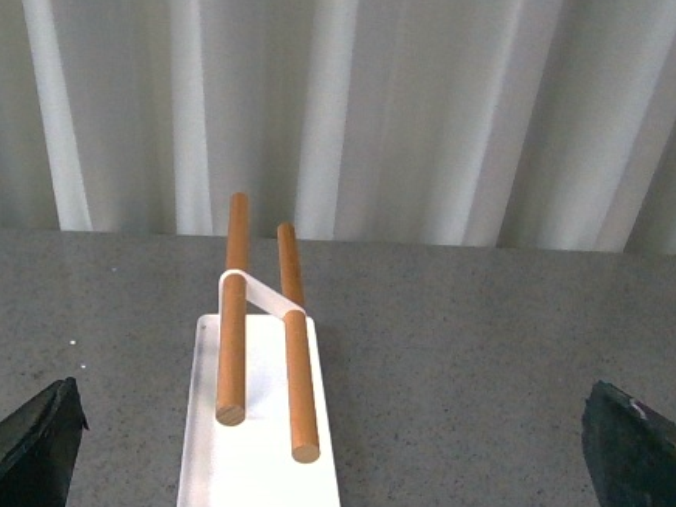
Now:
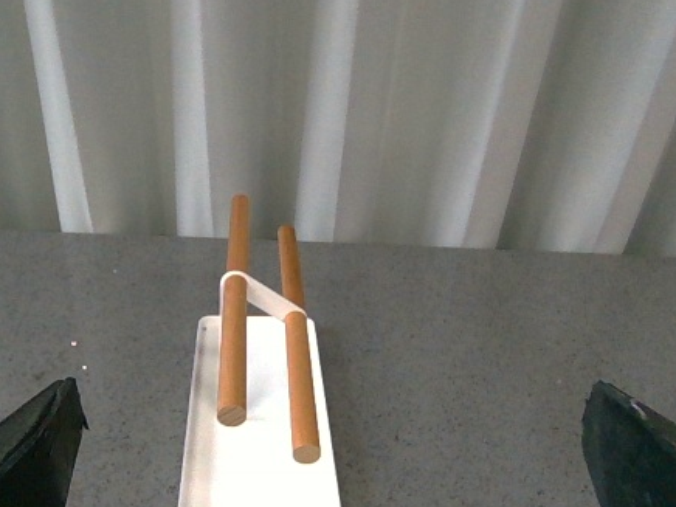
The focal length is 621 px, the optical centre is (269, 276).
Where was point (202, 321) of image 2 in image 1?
[201, 320]
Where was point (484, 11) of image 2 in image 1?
[484, 8]
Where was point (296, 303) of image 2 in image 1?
[296, 301]
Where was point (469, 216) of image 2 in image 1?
[468, 214]
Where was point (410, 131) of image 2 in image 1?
[409, 128]
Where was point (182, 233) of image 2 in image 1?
[181, 231]
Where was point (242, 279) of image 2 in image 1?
[241, 278]
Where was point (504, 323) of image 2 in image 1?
[504, 321]
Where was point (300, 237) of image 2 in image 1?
[299, 236]
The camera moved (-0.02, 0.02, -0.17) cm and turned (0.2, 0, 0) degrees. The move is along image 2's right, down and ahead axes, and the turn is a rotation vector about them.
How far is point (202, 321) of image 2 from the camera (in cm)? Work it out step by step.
In image 1: (201, 320)
Lens distortion: small
Corrected for the turn = (201, 320) rotated by (-0.2, 0, 0) degrees = (201, 322)
Disparity in x = 201 - 202 = -1 px, too small to triangulate
Depth by eye: about 58.2 cm
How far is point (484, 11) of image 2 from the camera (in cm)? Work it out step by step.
In image 1: (484, 8)
Lens distortion: small
Corrected for the turn = (484, 8) rotated by (-0.2, 0, 0) degrees = (484, 11)
Disparity in x = 484 - 484 = 0 px, too small to triangulate
Depth by eye: about 61.2 cm
